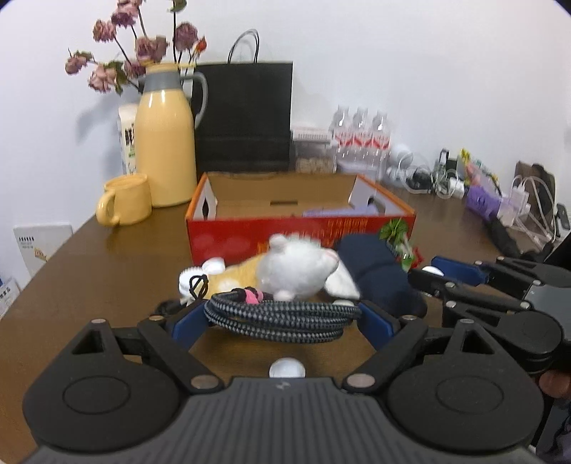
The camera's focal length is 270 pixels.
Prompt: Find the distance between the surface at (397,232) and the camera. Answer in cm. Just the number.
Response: 37.0

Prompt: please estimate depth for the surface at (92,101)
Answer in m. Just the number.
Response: 0.604

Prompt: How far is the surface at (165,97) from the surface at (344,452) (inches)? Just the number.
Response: 23.0

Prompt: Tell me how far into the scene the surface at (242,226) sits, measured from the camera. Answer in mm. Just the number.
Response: 326

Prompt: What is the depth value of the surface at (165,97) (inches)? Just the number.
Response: 17.8

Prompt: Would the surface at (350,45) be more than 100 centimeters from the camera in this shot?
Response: no

